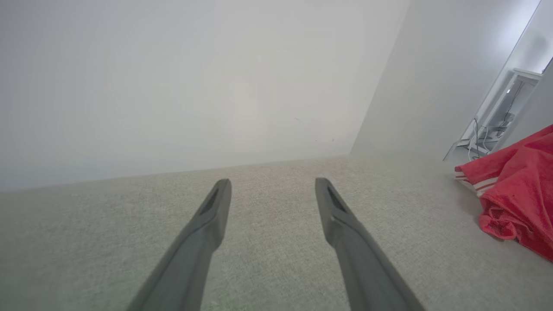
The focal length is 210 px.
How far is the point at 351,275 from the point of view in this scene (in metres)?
0.066

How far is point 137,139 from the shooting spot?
0.387 meters

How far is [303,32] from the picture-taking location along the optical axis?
43.4cm

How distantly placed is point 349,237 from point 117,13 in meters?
0.399

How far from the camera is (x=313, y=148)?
0.622 metres

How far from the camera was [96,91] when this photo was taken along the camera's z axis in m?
0.323

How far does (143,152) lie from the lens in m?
0.402

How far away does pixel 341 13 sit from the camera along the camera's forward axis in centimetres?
45.6

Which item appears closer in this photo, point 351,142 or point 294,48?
point 294,48

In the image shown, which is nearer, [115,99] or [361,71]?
[115,99]

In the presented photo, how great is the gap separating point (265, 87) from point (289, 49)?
0.091 metres

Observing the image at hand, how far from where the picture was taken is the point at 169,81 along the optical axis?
1.200 ft

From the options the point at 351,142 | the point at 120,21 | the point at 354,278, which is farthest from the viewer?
the point at 351,142

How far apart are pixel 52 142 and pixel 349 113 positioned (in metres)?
0.657

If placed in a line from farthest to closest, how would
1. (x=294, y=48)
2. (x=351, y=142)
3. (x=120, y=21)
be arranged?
(x=351, y=142)
(x=294, y=48)
(x=120, y=21)

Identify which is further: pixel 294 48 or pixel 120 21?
pixel 294 48

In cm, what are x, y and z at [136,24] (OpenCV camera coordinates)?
(-20.6, -18.5, 30.7)

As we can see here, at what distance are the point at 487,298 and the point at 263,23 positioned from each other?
470mm

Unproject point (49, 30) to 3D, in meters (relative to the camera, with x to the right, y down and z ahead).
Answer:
(-0.303, -0.160, 0.265)

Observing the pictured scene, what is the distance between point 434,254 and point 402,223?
38 mm

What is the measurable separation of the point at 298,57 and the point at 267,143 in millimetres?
212

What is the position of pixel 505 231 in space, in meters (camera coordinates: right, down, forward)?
(0.284, 0.102, 0.243)

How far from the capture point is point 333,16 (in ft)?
1.471
